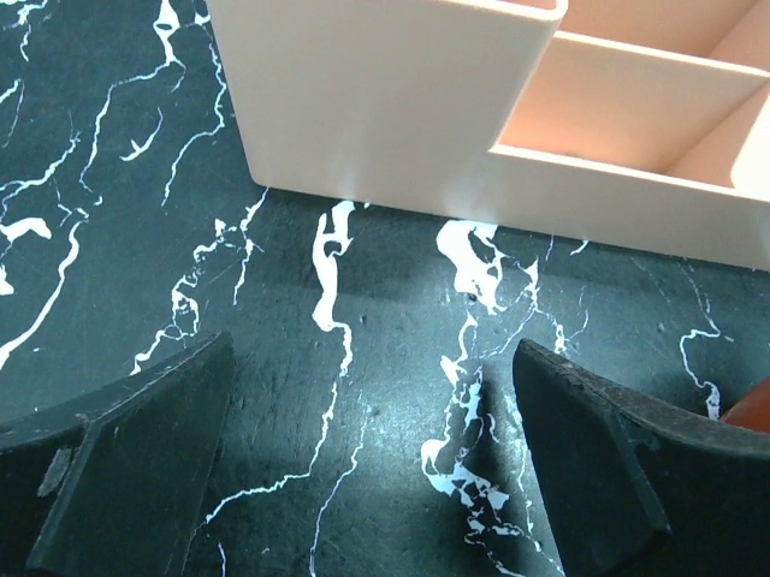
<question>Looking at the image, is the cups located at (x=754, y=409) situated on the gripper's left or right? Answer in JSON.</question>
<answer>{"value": "right"}</answer>
